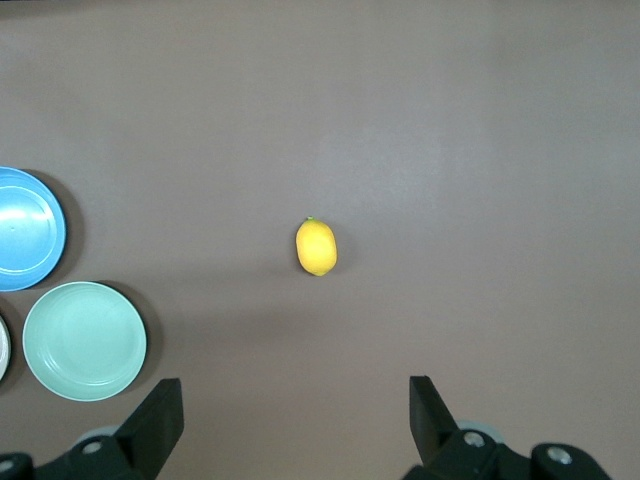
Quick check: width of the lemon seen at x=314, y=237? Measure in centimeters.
~5.9 cm.
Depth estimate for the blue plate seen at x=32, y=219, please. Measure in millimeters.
~622 mm.
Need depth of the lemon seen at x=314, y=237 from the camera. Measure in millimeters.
~579 mm.
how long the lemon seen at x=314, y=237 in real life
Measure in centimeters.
~8.6 cm.
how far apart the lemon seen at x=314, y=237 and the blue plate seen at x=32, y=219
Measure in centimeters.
~46.2 cm.
